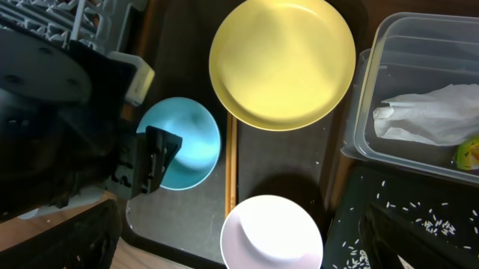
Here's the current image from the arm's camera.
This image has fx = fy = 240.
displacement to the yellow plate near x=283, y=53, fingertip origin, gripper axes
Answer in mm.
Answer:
61 mm right / 33 mm up / 274 mm forward
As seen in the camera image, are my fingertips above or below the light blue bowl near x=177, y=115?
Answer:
Below
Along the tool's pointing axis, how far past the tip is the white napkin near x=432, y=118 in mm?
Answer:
184 mm
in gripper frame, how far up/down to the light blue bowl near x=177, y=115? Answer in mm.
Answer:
50 mm down
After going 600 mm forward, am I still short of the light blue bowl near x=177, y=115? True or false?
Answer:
False
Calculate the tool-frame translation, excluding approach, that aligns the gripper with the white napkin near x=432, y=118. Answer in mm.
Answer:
220 mm right / 26 mm down
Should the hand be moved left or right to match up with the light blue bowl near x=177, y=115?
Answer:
Left
